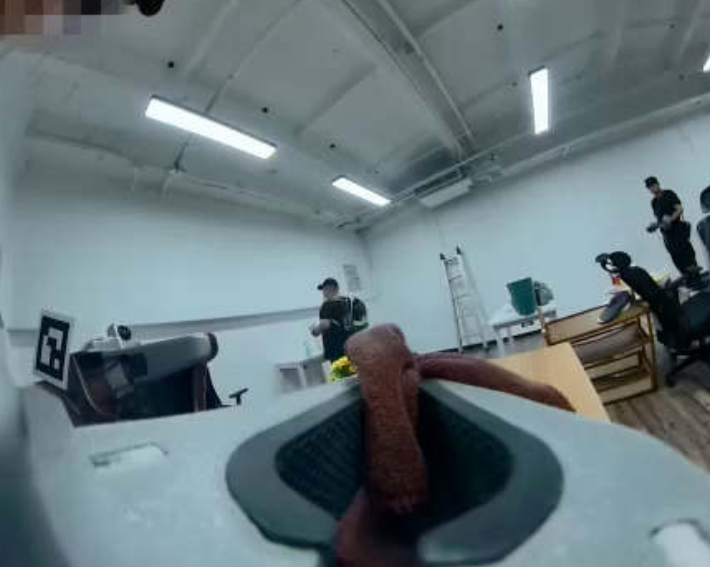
By my estimate, the surface at 235,285 is 10 feet from the camera.
The surface at 252,283 lies at roughly 11 feet from the camera.
The surface at 229,154 has a depth from the camera of 9 feet.
Relative to the camera, the surface at 300,344 sits at a depth of 12 feet.
In this image, the depth of the surface at 455,174 is roughly 12 feet.
